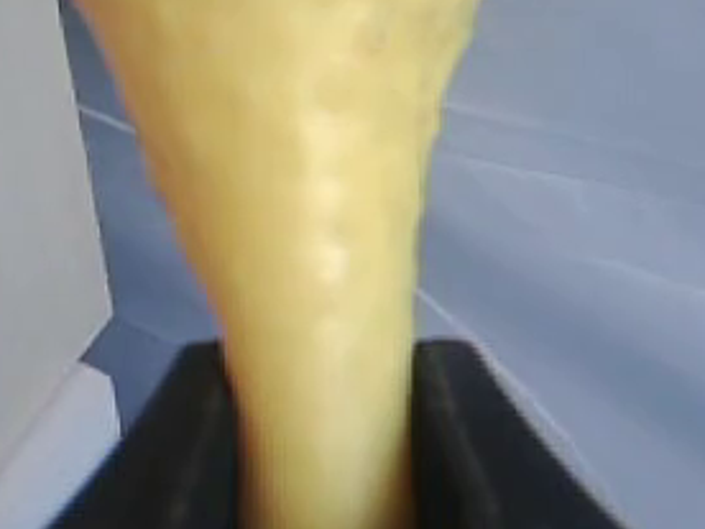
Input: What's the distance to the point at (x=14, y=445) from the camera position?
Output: 709mm
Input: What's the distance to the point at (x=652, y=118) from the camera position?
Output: 594mm
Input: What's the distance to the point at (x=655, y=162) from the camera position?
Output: 610mm
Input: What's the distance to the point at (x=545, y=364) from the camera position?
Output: 744mm
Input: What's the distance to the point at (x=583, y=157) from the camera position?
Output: 627mm
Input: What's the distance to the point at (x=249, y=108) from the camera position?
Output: 100mm
